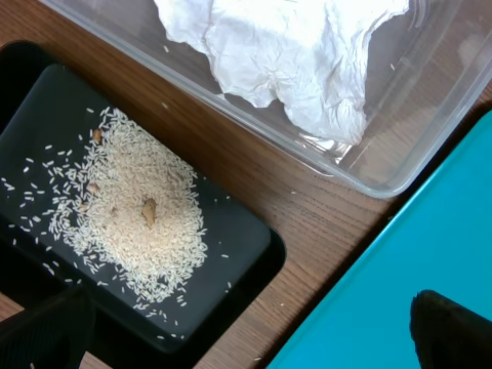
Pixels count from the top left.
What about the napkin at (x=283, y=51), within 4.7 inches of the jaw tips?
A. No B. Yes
A
